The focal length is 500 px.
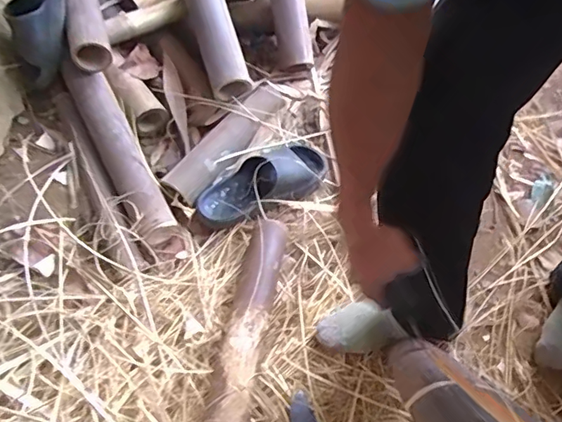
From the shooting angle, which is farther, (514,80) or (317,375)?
(317,375)

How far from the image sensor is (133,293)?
871mm

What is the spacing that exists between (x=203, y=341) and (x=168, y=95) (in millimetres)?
553

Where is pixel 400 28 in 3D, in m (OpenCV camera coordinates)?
(0.102, -0.152, 0.421)

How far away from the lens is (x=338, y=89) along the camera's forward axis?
1.494 feet

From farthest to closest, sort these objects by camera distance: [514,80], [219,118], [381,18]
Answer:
[219,118]
[514,80]
[381,18]

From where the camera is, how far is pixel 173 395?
0.786 metres

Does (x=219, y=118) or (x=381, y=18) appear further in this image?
(x=219, y=118)

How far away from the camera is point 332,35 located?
4.137ft

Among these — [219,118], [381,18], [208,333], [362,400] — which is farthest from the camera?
[219,118]

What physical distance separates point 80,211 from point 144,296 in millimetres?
226

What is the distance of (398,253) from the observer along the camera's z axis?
56.6 cm

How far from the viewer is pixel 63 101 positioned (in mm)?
1091

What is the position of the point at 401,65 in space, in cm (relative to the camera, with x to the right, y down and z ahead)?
(10.7, -12.6, 43.7)

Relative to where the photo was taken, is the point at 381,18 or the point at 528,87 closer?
the point at 381,18

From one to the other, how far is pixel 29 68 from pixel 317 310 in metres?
0.726

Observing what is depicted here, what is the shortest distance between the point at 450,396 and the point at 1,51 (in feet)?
3.394

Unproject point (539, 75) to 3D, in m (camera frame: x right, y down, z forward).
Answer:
(0.287, -0.149, 0.535)

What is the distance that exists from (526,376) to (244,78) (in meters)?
0.798

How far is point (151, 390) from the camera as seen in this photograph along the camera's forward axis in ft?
2.571

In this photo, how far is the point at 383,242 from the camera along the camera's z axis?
55.7 cm

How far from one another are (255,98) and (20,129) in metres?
0.467

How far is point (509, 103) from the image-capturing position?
55.2cm
